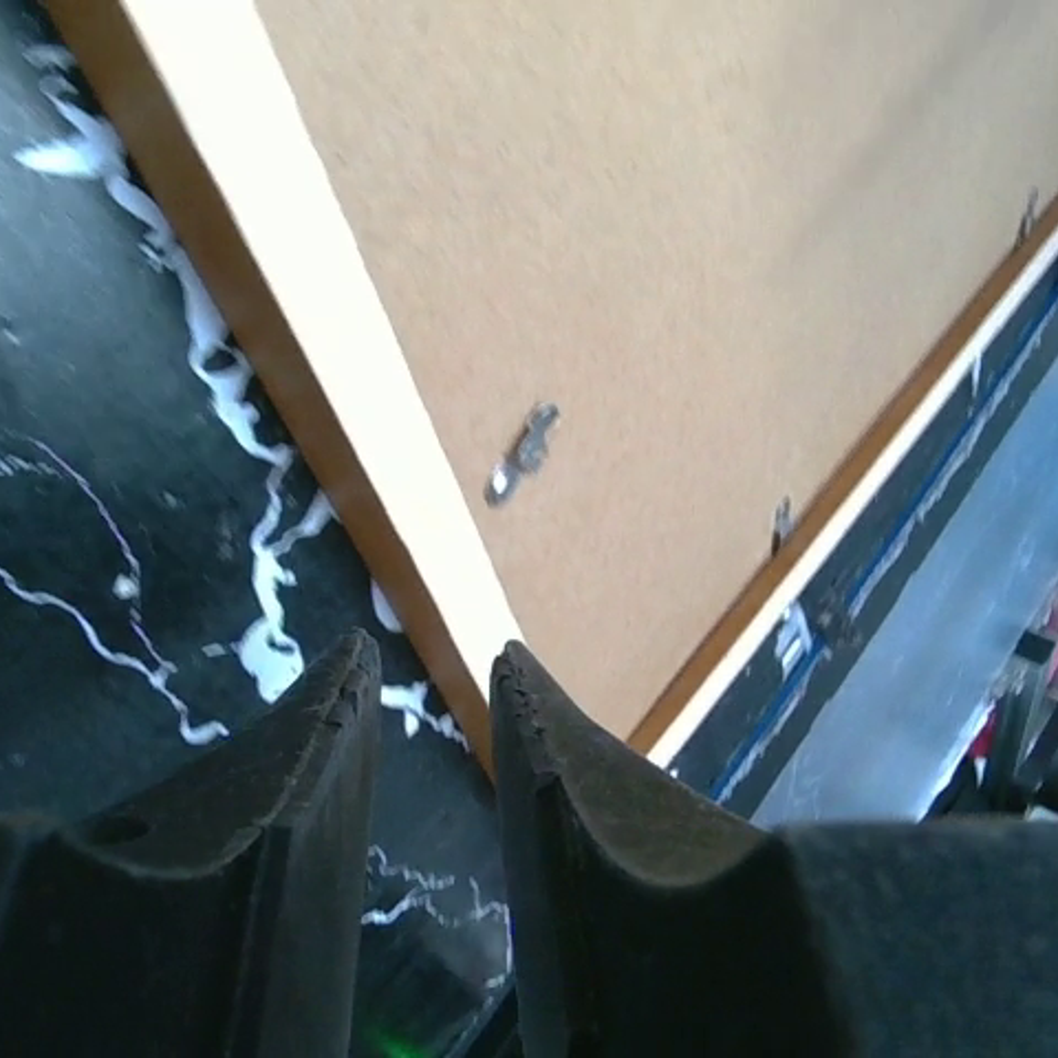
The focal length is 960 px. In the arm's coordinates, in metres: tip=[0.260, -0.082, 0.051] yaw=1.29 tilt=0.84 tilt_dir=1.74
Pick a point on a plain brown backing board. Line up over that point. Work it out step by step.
Plain brown backing board: at (686, 199)
Where the gripper would land: (287, 560)
Error right in the image ≈ 0.098 m
Error up in the image ≈ 0.051 m
Image right, in the arm's axes = (cos(yaw), sin(yaw)) = (cos(1.29), sin(1.29)) = (0.277, 0.961)
Image up, in the arm's axes = (-sin(yaw), cos(yaw)) = (-0.961, 0.277)
Move = error right * image right + error up * image up = 0.098 * (0.277, 0.961) + 0.051 * (-0.961, 0.277) = (-0.022, 0.108) m
New position = tip + move = (0.260, -0.082) + (-0.022, 0.108) = (0.238, 0.026) m
Distance to move = sqrt((-0.022)^2 + 0.108^2) = 0.110 m
Already lined up (within 0.02 m)? 0.110 >= 0.02, so no
